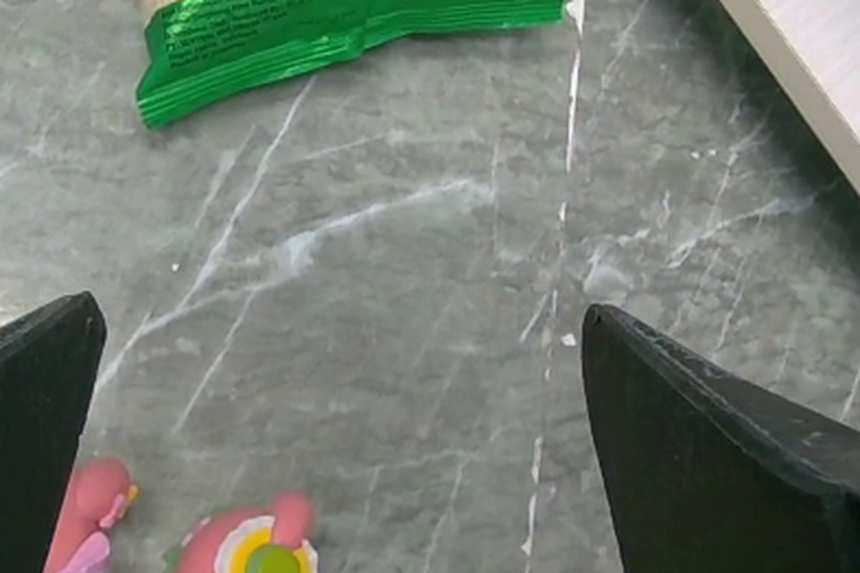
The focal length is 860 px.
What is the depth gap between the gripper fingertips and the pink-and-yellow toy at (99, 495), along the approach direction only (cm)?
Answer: 1.1
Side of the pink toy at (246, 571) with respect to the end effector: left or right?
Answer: left
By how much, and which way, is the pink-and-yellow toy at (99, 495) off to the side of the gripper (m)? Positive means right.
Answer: -0.071
